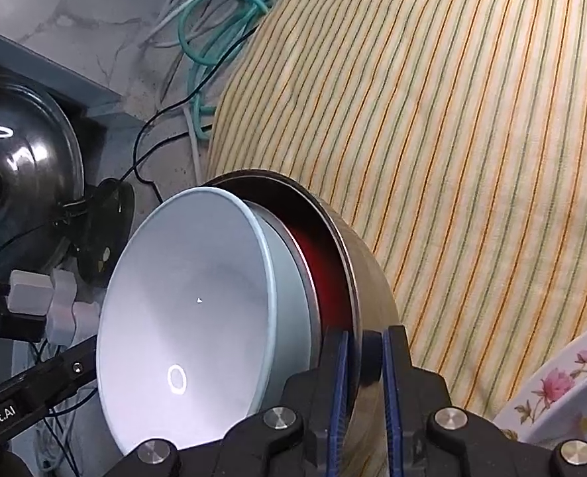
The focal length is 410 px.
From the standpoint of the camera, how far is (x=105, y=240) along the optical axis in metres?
0.449

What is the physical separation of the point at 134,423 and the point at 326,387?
96mm

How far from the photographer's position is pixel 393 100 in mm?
219

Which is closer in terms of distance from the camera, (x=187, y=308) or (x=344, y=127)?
(x=187, y=308)

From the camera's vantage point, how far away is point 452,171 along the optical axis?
0.613ft

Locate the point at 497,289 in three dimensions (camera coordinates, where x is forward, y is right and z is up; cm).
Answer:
(16.3, 9.0, -2.3)

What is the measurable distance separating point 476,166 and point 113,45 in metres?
0.424

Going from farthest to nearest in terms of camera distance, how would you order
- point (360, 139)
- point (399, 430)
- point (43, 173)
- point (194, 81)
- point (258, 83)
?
1. point (43, 173)
2. point (194, 81)
3. point (258, 83)
4. point (360, 139)
5. point (399, 430)

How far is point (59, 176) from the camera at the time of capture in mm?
500

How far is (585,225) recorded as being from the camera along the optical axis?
0.143m

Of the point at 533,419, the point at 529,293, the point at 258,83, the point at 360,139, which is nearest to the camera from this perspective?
the point at 533,419

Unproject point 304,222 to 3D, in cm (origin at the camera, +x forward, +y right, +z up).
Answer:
(14.6, 0.4, 0.6)

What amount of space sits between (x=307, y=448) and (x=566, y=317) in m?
0.130

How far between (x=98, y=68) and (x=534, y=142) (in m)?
0.443

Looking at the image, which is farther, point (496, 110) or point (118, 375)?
point (496, 110)

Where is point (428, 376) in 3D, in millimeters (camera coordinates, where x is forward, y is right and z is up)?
(96, 34, -36)

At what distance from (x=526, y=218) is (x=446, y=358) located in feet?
0.243

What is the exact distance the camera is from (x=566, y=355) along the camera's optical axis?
4.67 inches

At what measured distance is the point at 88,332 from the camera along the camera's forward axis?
0.437 meters

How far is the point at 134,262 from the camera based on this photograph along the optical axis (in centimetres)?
16.7

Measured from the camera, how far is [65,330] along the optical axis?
0.422 metres

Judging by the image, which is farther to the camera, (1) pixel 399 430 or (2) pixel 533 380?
(2) pixel 533 380

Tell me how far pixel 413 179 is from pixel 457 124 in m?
0.037
